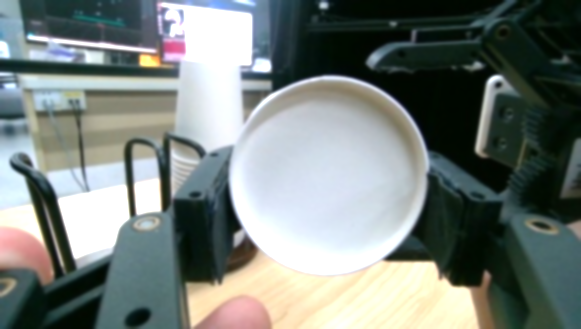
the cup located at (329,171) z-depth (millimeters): 91
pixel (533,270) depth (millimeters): 53
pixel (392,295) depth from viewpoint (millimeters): 285
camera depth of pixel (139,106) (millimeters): 1444
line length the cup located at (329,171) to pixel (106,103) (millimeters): 1531
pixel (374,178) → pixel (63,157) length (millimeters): 1555
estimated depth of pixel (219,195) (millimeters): 85
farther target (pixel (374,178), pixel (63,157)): pixel (63,157)
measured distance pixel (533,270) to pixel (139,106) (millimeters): 1624
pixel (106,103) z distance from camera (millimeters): 1336
